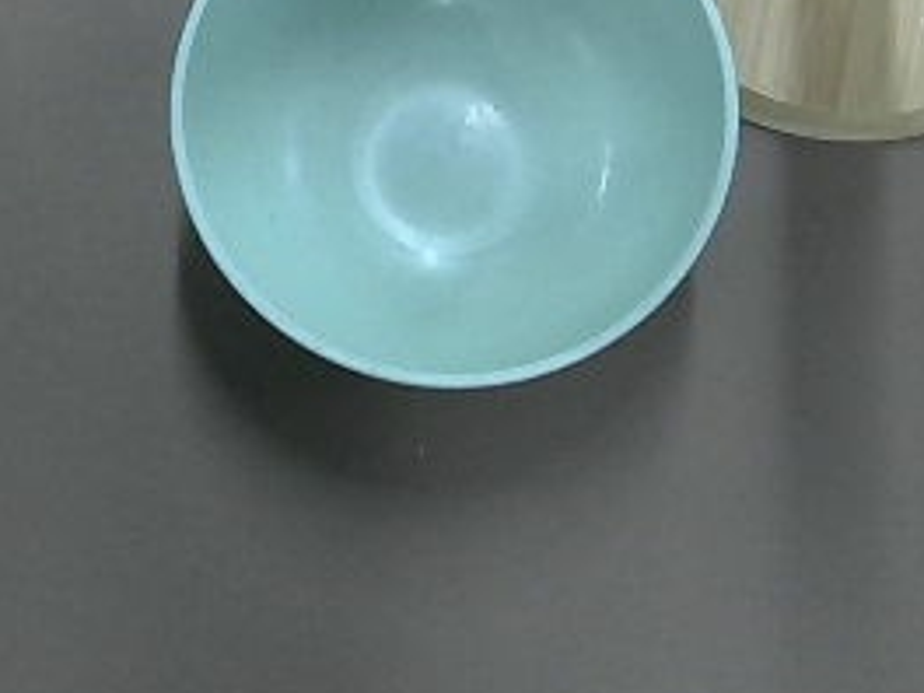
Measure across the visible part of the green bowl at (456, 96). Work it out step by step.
True size ≈ 13.4 cm
Opposite edges: (173, 115), (736, 115)
Size in the image = 736 - 173 = 563 px
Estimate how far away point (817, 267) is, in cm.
42.7
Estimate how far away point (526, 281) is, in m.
0.411
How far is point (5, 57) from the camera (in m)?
0.450
